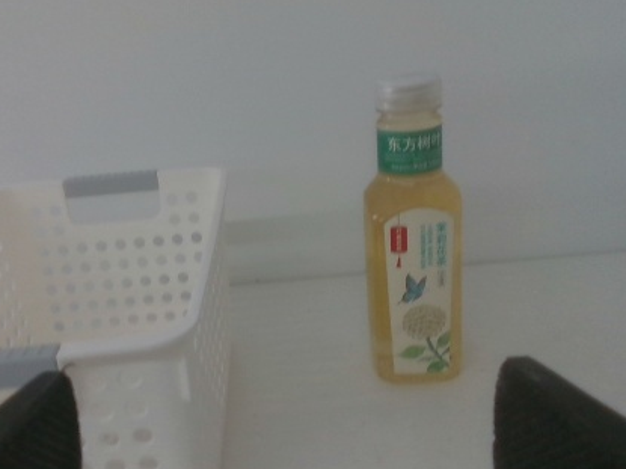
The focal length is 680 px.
(1) How far to the left or right of where the gripper is pointing is the tea bottle? (in mm) Answer in a sentence.
Solution: In the left-right direction, the tea bottle is displaced from the claw by 85 millimeters to the right.
(2) How far in front of the tool tip does the tea bottle sit along the gripper's axis, ignoring sideways offset? (in mm) Answer in a sentence.
Solution: The forward offset of the tea bottle from the gripper's fingertips along the gripper's pointing direction is 281 millimeters.
